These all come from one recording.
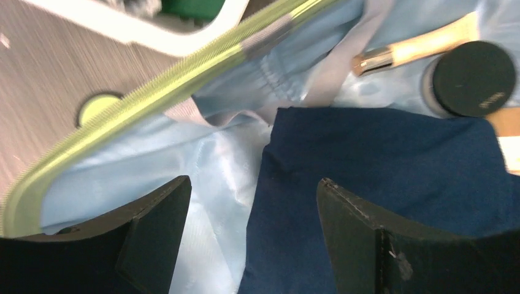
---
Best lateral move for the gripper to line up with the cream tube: right.
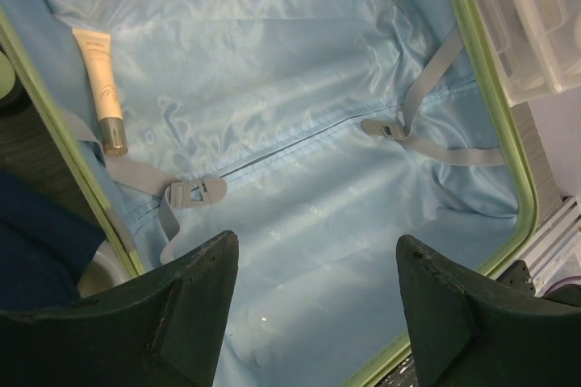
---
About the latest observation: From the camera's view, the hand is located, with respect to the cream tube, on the right.
